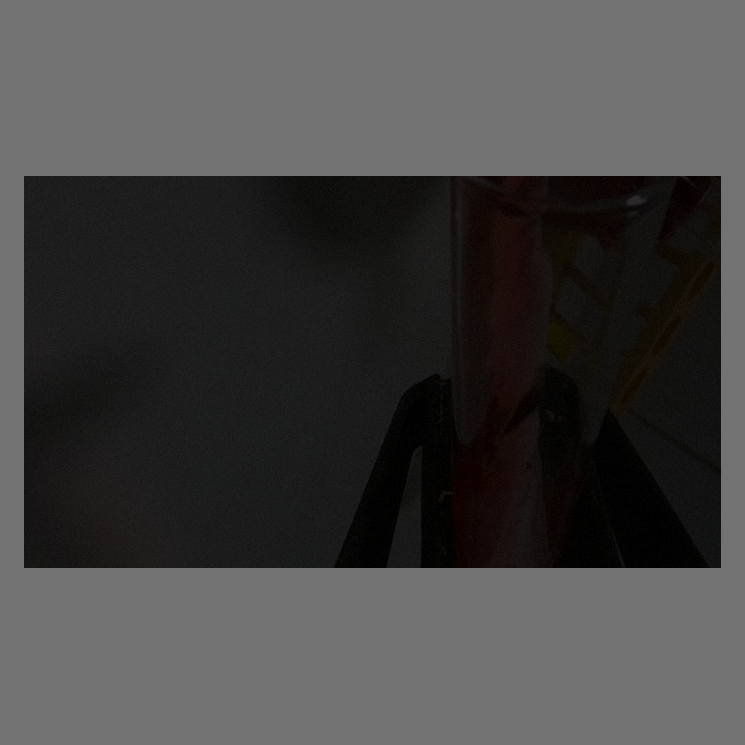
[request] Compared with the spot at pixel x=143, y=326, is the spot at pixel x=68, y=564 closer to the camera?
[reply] No.
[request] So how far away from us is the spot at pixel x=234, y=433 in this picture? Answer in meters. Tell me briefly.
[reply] That's 0.230 m.
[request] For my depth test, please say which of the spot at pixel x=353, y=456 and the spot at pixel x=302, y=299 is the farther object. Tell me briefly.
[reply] That's the spot at pixel x=353, y=456.
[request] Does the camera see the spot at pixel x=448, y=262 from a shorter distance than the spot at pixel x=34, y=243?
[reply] No.
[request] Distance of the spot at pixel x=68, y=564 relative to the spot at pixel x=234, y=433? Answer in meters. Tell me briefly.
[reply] Straight line: 0.069 m.
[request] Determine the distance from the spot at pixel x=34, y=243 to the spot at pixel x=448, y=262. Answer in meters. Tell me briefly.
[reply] approx 0.169 m
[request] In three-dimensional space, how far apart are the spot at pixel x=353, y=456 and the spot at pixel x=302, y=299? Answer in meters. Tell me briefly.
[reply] About 0.118 m.
